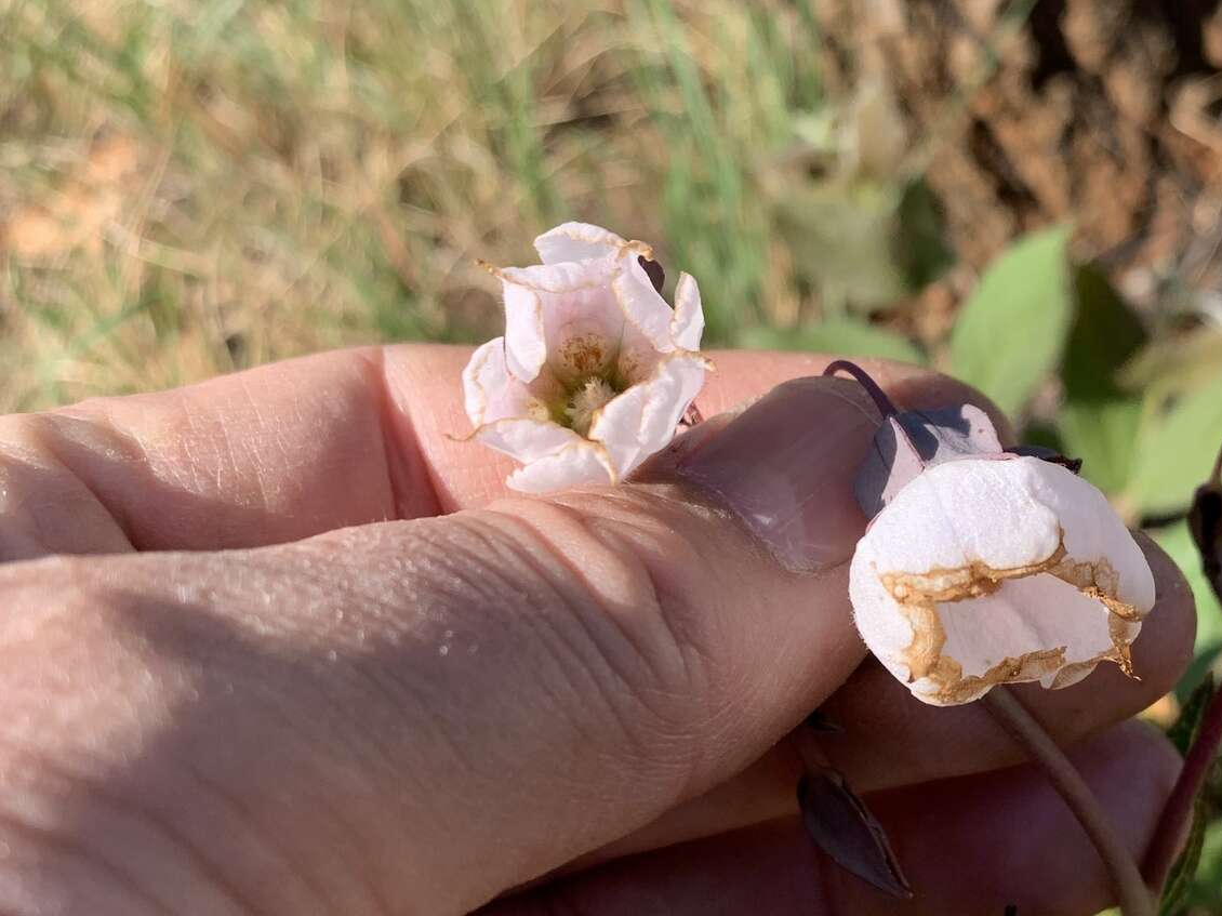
The span of the white flower at (x=997, y=580) from edge to edge is 22 mm.
A string stretched from the white flower at (x=997, y=580) to the plant stalk at (x=1086, y=820) would measure 30 mm.
Along the camera's viewing axis, the plant stalk at (x=1086, y=820) is 239 mm out.
